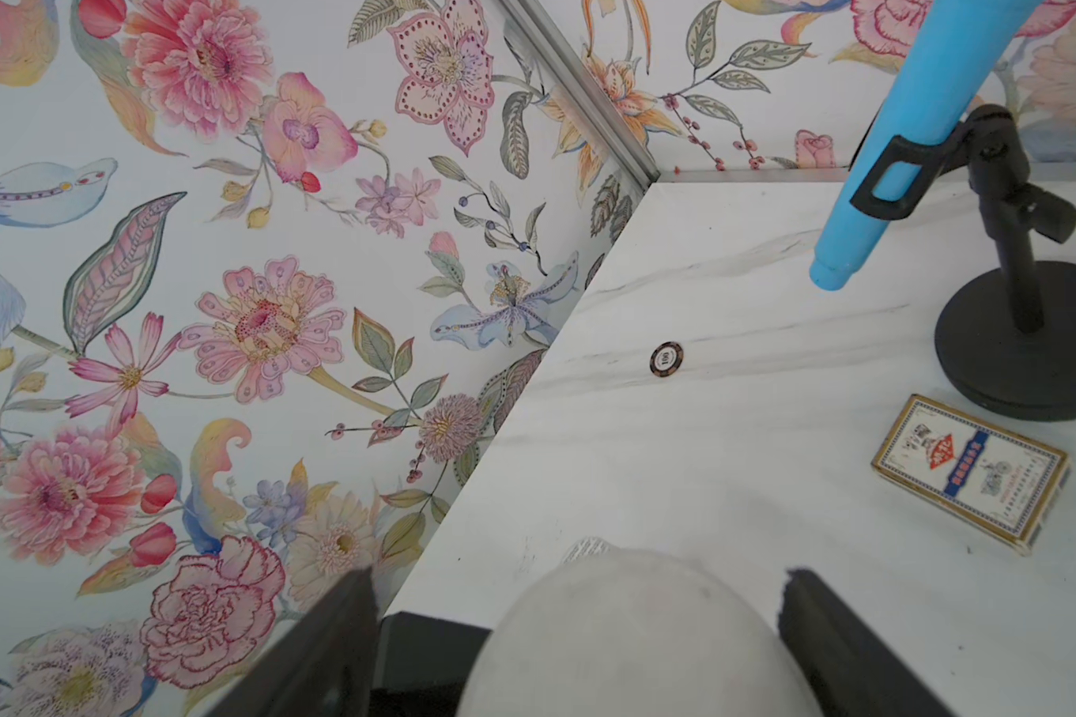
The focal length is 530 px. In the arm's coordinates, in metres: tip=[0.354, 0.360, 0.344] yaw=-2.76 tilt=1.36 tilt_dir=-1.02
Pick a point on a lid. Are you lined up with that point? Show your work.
Lid: at (642, 674)
Spot straight below the gripper: (582, 609)
Gap right in the picture ≈ 0.016 m
Gap up in the picture ≈ -0.013 m
Picture right, in the arm's axes = (cos(yaw), sin(yaw)) = (cos(-2.76), sin(-2.76)) = (-0.928, -0.372)
Picture up, in the arm's axes = (-sin(yaw), cos(yaw)) = (0.372, -0.928)
Move = gap right · picture right + gap up · picture up = 0.016 · (-0.928, -0.372) + (-0.013) · (0.372, -0.928) = (-0.020, 0.006) m
Goal = tip + move = (0.354, 0.360) + (-0.020, 0.006) = (0.334, 0.366) m
Length of the move = √((-0.020)² + 0.006²) = 0.021 m
Lined up (within 0.02 m)? 0.021 ≥ 0.02, so no
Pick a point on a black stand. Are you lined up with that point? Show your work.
Black stand: at (1045, 345)
Spot straight below the gripper: (582, 609)
Gap right in the picture ≈ 0.149 m
Gap up in the picture ≈ 0.208 m
Picture right, in the arm's axes = (cos(yaw), sin(yaw)) = (cos(-2.76), sin(-2.76)) = (-0.928, -0.372)
Picture up, in the arm's axes = (-sin(yaw), cos(yaw)) = (0.372, -0.928)
Move = gap right · picture right + gap up · picture up = 0.149 · (-0.928, -0.372) + 0.208 · (0.372, -0.928) = (-0.061, -0.248) m
Goal = tip + move = (0.354, 0.360) + (-0.061, -0.248) = (0.293, 0.112) m
Length of the move = √((-0.061)² + (-0.248)²) = 0.255 m
Lined up (within 0.02 m)? 0.255 ≥ 0.02, so no
